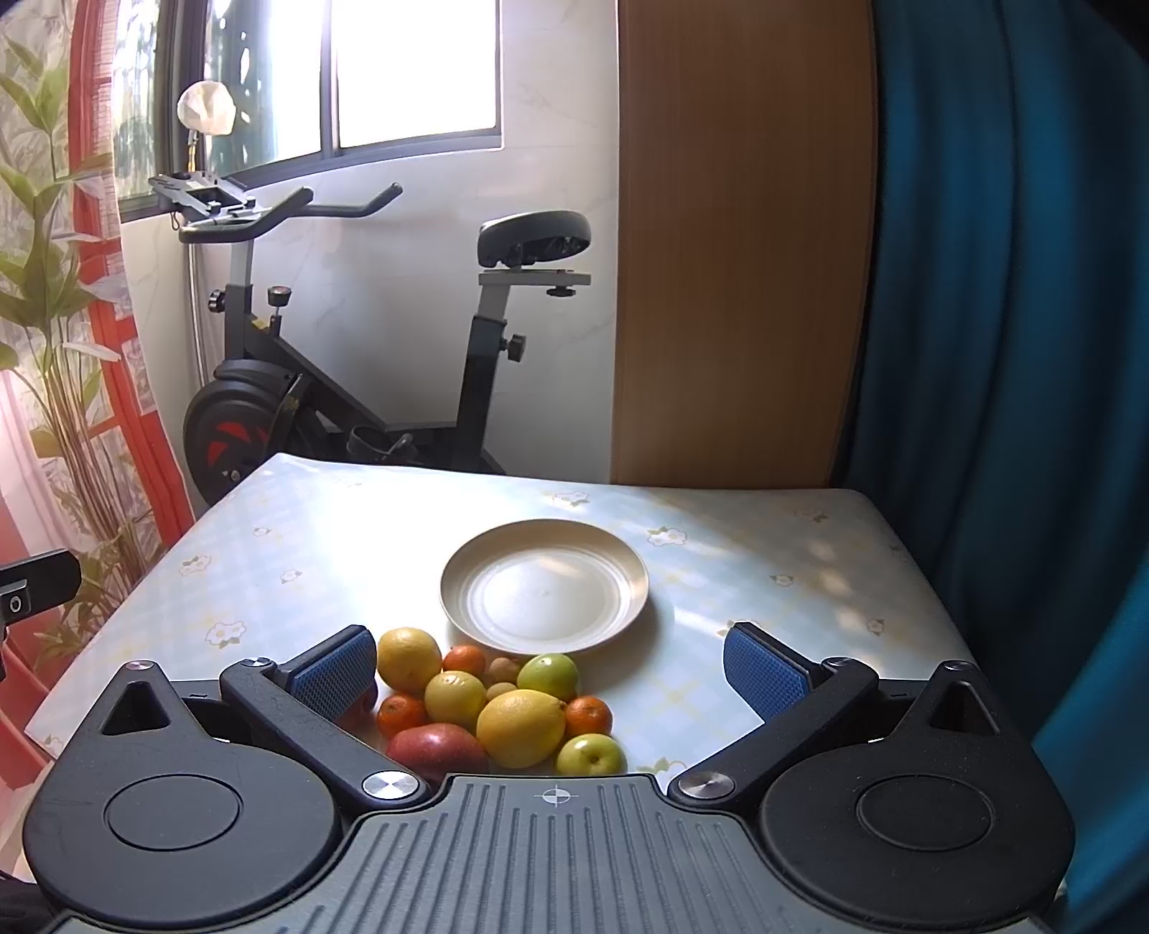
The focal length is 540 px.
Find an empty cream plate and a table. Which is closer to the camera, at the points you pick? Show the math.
Empty cream plate: at (544, 586), depth: about 52.6 cm
Table: at (324, 547), depth: about 59.3 cm
Depths: 52.6 < 59.3
Answer: empty cream plate
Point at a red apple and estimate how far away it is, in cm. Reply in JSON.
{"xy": [436, 749], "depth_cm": 31.5}
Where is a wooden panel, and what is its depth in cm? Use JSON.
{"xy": [740, 252], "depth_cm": 55.4}
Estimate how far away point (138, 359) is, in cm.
77.2
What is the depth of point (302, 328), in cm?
128.6
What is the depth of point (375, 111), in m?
1.084
